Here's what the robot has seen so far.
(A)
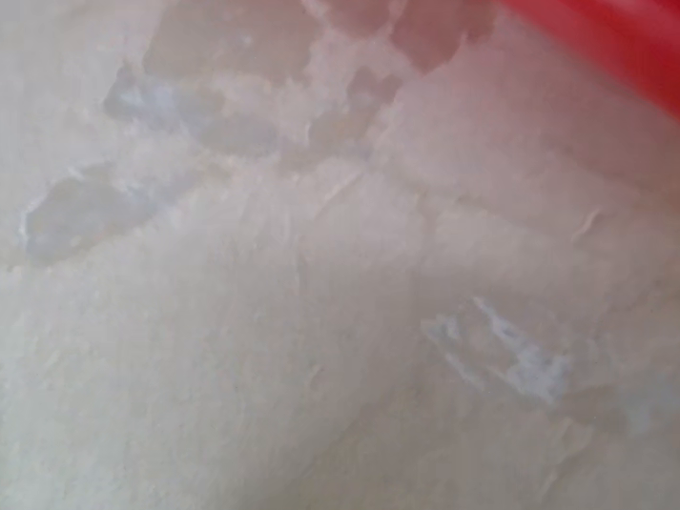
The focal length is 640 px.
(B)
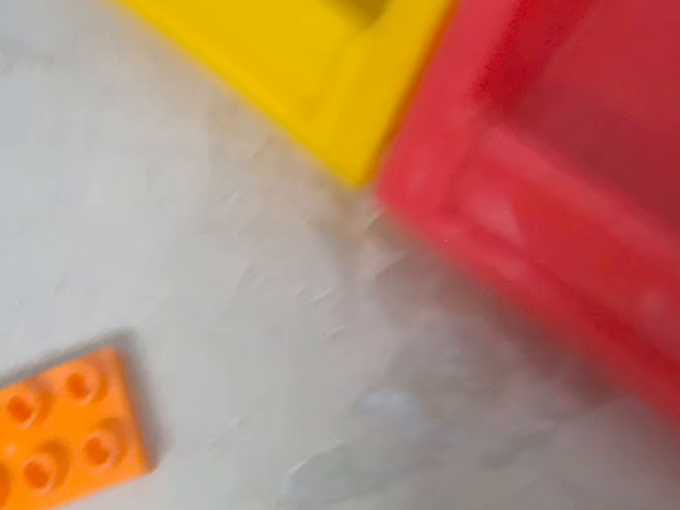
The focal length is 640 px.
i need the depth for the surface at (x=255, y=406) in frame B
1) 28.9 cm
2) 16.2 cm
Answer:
2
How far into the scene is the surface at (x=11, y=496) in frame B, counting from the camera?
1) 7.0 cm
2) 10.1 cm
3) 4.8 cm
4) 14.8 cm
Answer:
4
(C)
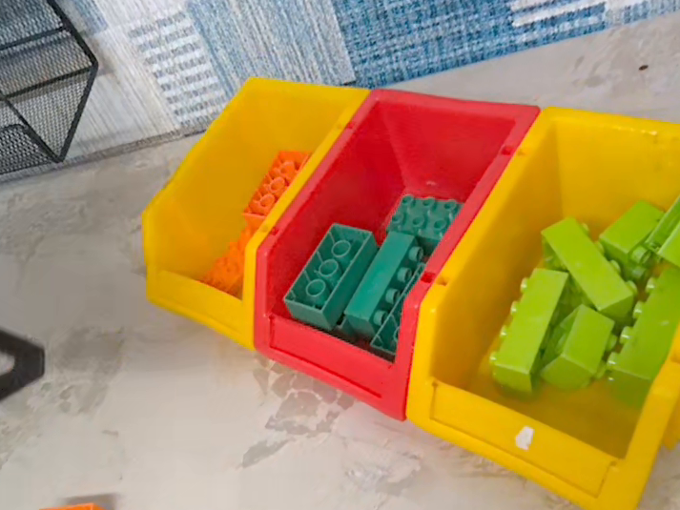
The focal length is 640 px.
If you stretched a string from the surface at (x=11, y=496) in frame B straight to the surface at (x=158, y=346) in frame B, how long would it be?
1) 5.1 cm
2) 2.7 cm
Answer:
1
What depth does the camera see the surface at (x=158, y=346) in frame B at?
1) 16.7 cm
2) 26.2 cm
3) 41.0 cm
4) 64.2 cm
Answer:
1
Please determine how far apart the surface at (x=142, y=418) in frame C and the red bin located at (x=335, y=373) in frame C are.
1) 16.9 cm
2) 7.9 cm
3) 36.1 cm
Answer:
1
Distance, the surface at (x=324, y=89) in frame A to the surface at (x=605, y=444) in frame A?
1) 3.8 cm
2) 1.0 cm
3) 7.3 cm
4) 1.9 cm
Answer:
3
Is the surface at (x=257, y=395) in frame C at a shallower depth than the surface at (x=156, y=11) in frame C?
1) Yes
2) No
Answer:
1
